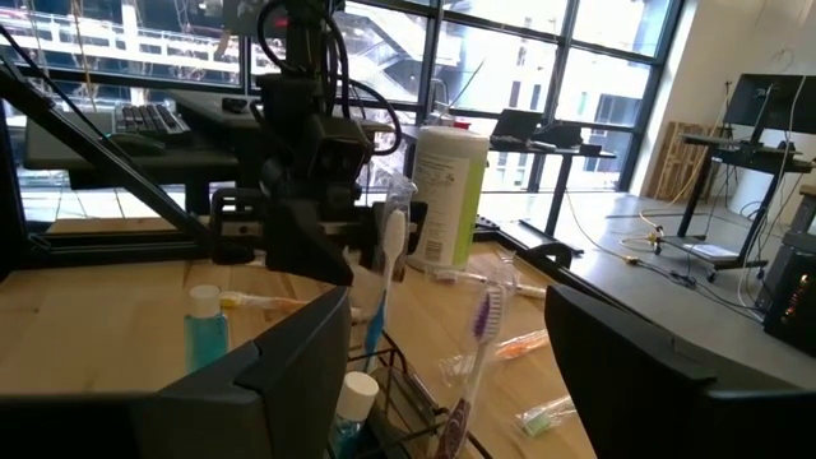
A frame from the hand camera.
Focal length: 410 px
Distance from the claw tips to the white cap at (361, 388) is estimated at 0.168 m.
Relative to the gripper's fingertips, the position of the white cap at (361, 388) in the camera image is lower.
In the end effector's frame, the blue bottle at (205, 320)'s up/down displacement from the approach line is 0.137 m down.
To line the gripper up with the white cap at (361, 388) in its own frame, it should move 0.044 m left and 0.124 m down.
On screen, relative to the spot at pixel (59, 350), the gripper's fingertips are higher.
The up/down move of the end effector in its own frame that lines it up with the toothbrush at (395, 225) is 0.043 m down.
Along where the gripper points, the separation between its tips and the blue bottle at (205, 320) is 0.197 m.
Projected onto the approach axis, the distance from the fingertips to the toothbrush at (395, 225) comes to 0.174 m.
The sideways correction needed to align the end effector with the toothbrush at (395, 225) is 0.025 m left.
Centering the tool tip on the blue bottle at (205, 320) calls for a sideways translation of 0.187 m left.
